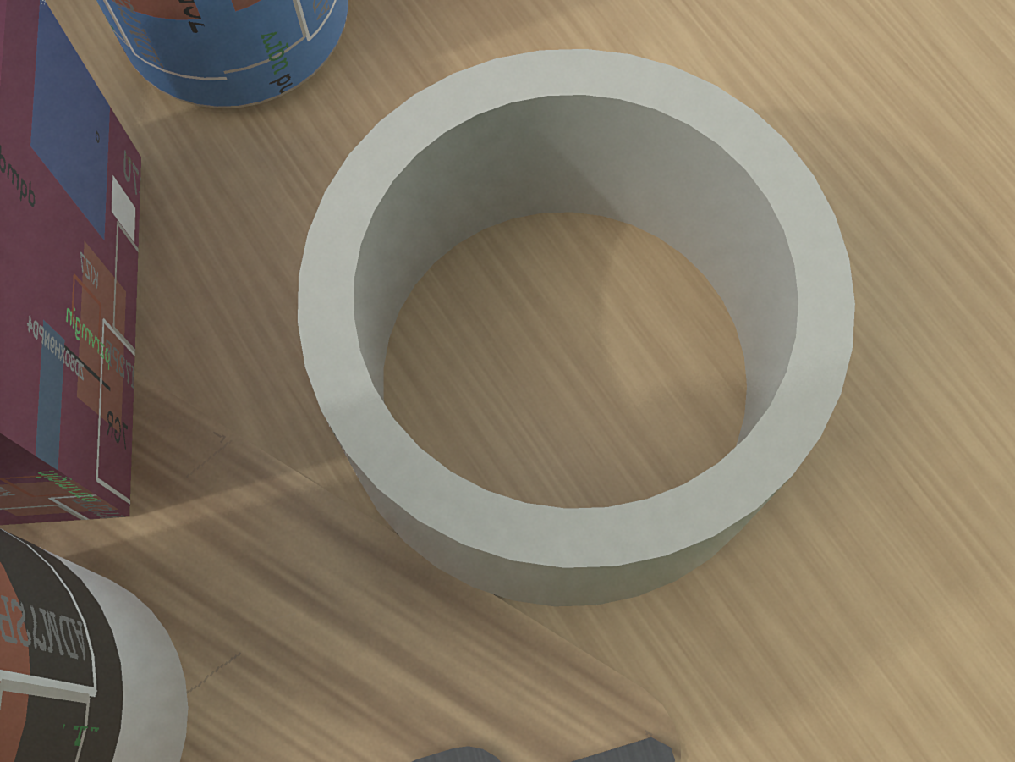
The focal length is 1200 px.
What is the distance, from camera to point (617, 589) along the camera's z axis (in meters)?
0.219

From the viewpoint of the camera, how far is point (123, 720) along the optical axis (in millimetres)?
193

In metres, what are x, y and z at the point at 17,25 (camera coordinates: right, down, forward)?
(-0.081, -0.059, 0.198)

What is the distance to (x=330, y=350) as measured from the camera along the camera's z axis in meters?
0.202

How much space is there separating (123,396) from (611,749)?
0.119 meters

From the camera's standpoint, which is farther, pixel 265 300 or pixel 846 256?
pixel 265 300

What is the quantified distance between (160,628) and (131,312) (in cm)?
6.6

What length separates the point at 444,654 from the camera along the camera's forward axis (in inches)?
9.18

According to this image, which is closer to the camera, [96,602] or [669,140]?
[96,602]

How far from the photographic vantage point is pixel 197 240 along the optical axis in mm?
261

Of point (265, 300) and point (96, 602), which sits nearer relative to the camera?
point (96, 602)

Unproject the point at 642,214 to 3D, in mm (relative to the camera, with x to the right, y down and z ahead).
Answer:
(29, -35, 254)

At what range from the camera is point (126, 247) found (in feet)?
0.822

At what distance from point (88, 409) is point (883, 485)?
0.512 ft

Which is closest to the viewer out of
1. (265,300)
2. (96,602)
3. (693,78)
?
(96,602)

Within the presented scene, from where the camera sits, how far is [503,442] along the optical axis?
24.7 centimetres

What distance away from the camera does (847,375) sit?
0.250 m

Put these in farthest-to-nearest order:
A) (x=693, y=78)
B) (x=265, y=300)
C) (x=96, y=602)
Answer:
1. (x=265, y=300)
2. (x=693, y=78)
3. (x=96, y=602)

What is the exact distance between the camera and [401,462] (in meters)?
0.196

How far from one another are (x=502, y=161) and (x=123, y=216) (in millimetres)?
81

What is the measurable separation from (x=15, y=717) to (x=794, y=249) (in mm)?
141

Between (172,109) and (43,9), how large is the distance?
0.199 ft

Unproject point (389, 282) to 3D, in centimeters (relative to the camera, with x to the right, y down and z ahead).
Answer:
(-2.3, -2.0, 23.8)
